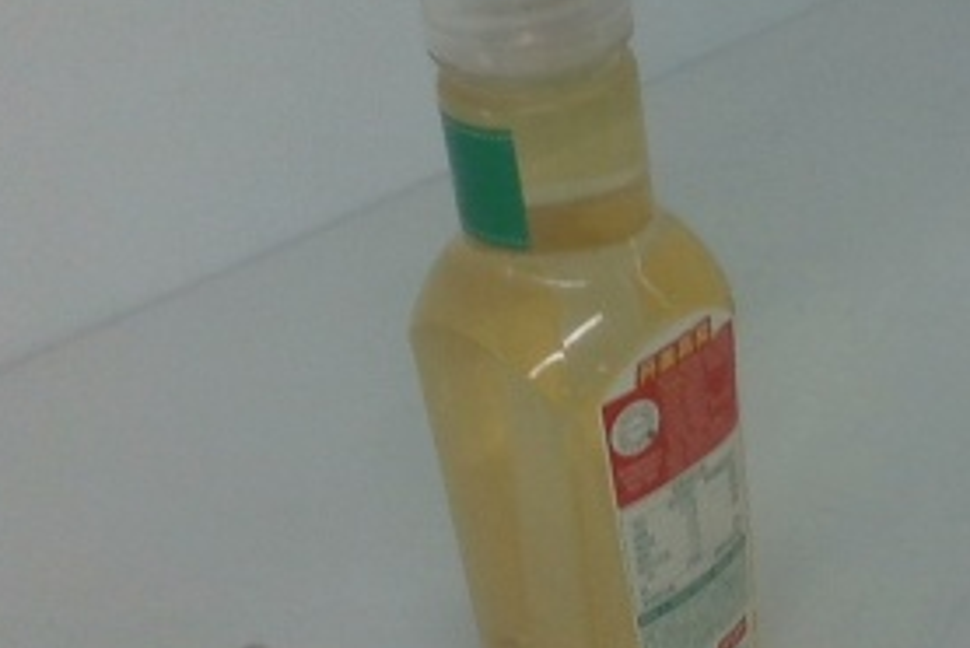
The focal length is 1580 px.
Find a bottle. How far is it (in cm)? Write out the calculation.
Location: (576, 306)
Edges: (420, 381), (730, 310)
Size in the image = √((730 − 420)² + (381 − 310)²) = 318 px
Real size ≈ 6.7 cm
Depth = focal length × real size / size in the image = 1580 × 6.7 / 318 = 33.3 cm
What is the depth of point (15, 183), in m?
0.551
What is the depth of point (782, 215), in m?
0.599
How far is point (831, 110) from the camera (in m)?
0.666
